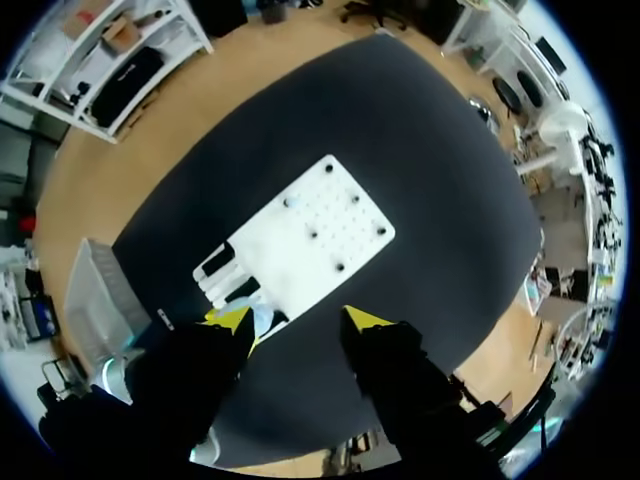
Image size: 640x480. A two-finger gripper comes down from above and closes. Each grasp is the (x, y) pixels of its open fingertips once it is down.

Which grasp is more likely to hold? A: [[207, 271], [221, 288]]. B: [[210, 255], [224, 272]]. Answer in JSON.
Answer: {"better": "B", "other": "finger_hits_object"}

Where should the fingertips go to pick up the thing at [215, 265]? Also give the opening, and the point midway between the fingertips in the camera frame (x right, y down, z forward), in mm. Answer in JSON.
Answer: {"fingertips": [[214, 249], [231, 270]], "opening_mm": 44, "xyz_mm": [-130, 41, 310]}

